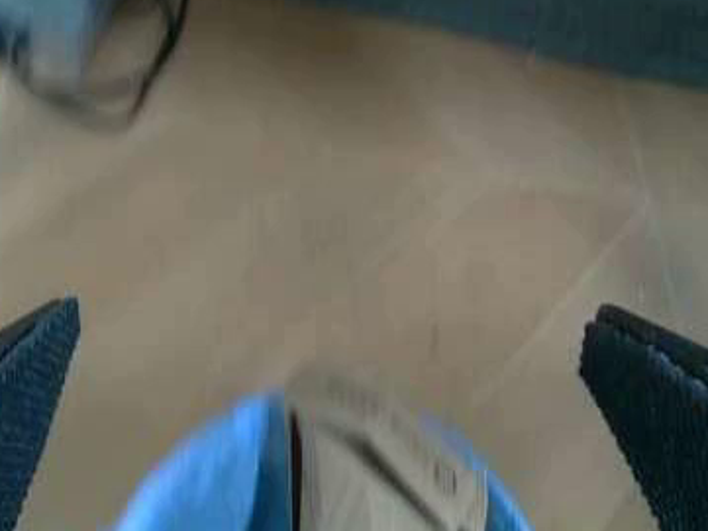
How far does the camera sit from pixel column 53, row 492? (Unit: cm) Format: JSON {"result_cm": 51}
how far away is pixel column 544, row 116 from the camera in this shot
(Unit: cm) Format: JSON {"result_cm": 86}
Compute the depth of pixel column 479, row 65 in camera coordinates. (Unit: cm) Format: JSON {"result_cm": 88}
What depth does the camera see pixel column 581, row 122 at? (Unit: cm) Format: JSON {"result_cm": 87}
